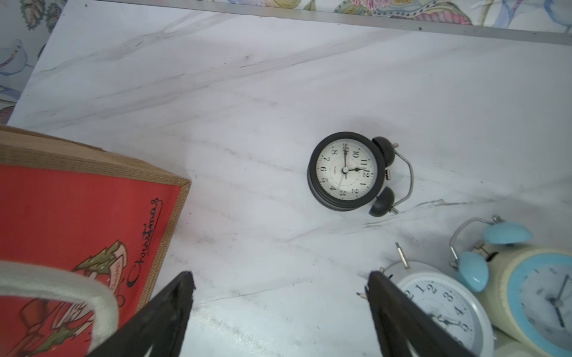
Q: If a cloth were dragged sideways across the view toward the right, which would be the final one it met, the white clock at (438,309) or the black twin-bell alarm clock at (347,171)?
A: the white clock
Q: Listing them right to left as the camera sees them, which should I name first, the black twin-bell alarm clock at (347,171) or the white clock at (438,309)?
A: the white clock
Q: Which way, right or left, should the bag at (86,211) be pushed, as seen from the camera, to bring it to the middle of the picture?
A: right
